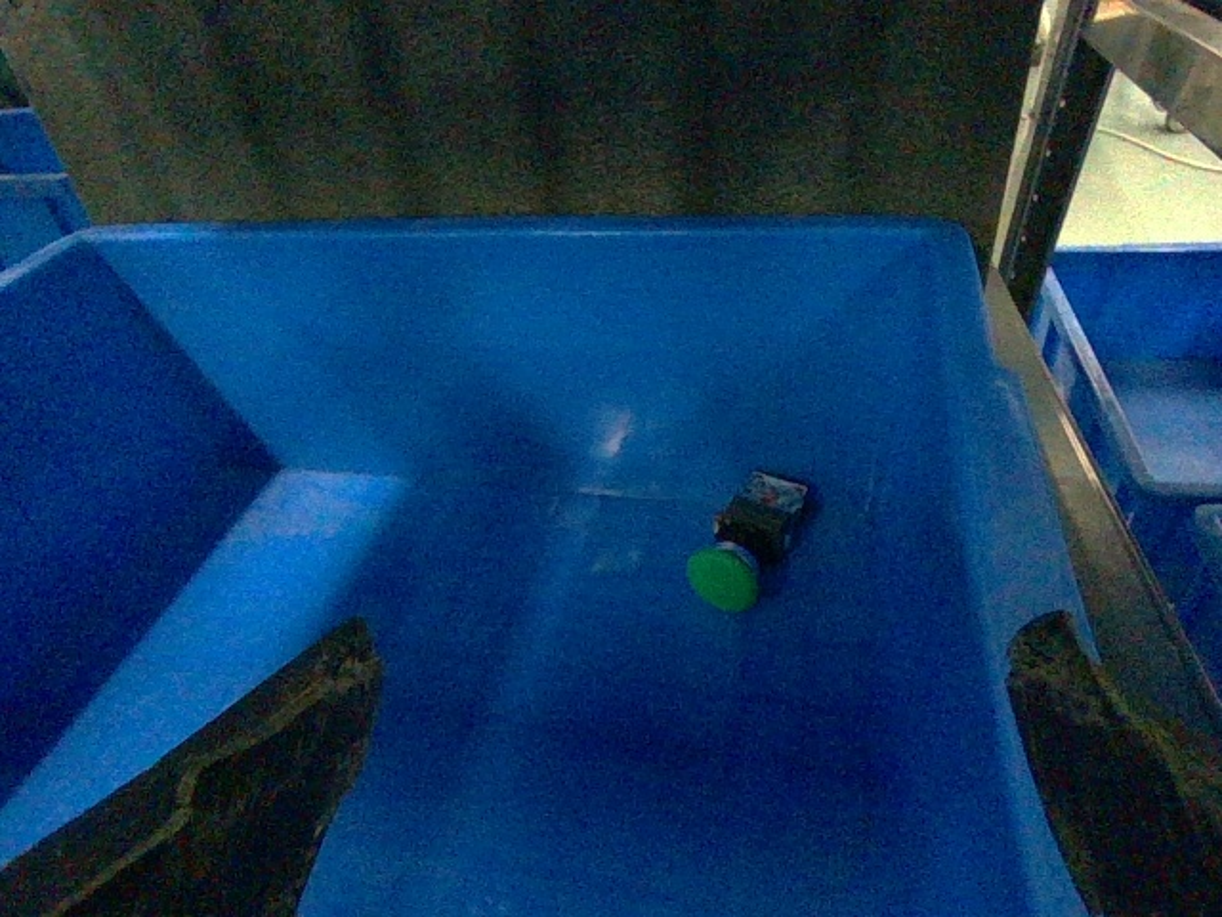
The estimated width of the plain green cap is 34 millimetres.
The distance from the camera to the plain green cap comes out to 354 millimetres.
